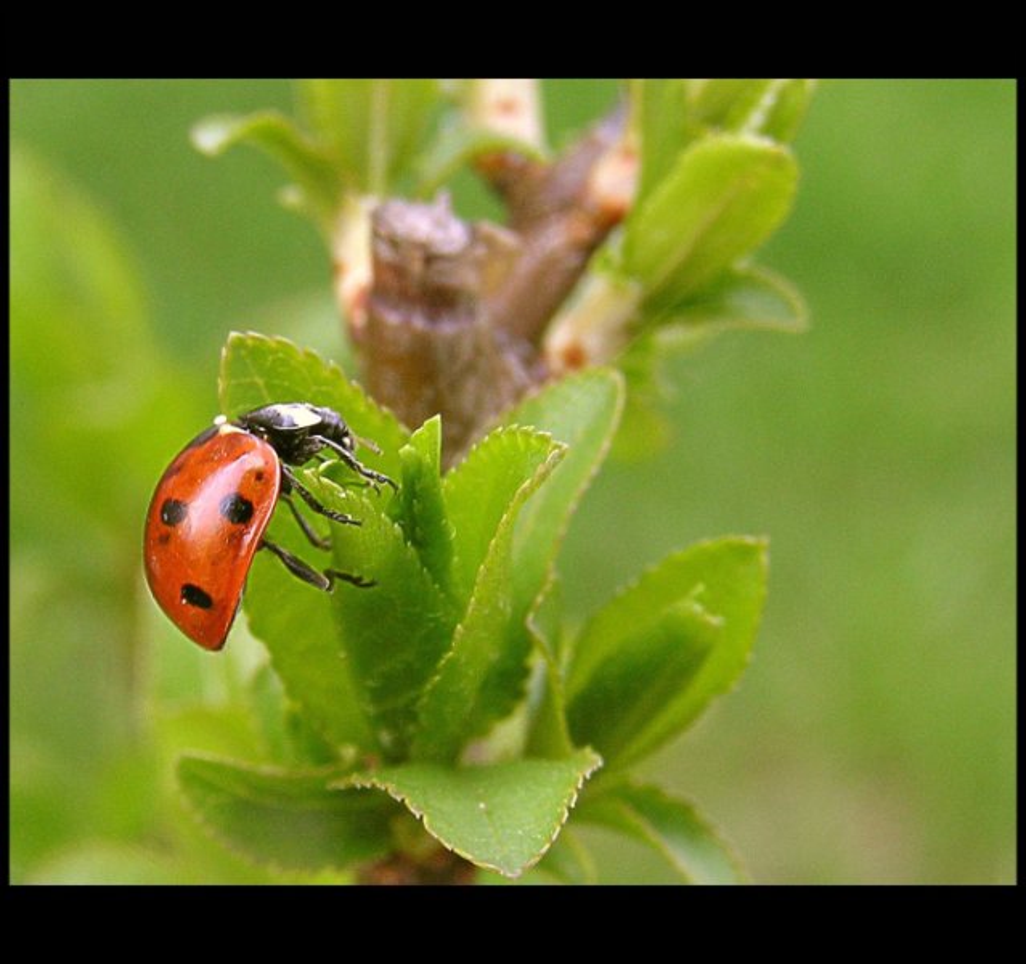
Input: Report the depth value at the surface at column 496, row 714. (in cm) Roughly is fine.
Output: Around 6 cm.
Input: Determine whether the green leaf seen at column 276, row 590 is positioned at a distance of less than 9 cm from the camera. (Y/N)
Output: Y.
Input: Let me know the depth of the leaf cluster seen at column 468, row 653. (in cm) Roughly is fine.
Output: Around 5 cm.
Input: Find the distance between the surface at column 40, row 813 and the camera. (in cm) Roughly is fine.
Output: Around 8 cm.
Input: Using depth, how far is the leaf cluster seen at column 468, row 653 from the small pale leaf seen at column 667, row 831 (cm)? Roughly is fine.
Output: Around 1 cm.
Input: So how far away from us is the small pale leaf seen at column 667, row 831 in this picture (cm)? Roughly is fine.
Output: Around 6 cm.
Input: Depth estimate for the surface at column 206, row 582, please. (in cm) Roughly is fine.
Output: Around 6 cm.
